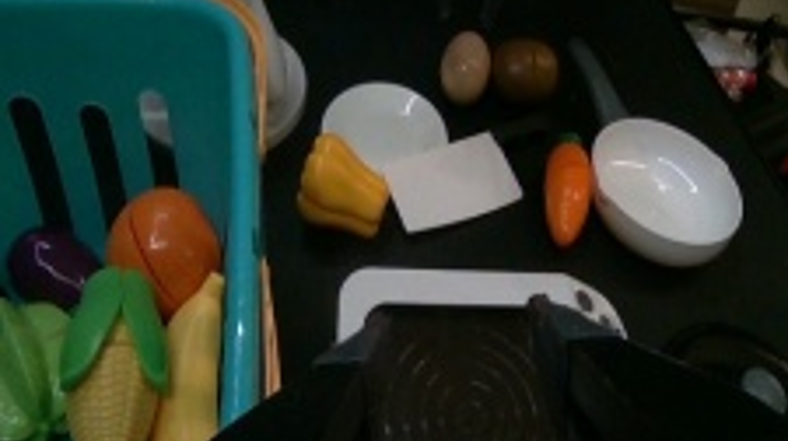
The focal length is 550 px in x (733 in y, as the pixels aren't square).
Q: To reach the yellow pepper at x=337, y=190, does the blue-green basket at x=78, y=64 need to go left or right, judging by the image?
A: right
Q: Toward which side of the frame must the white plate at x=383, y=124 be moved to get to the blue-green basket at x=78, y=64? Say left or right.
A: left
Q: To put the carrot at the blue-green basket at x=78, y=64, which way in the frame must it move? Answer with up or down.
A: up
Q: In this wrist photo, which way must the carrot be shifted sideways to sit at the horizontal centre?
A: left
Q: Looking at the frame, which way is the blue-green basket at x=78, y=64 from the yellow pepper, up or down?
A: up
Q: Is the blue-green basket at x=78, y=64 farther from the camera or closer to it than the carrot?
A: closer
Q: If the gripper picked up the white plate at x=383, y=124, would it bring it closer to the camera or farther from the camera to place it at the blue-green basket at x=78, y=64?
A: closer
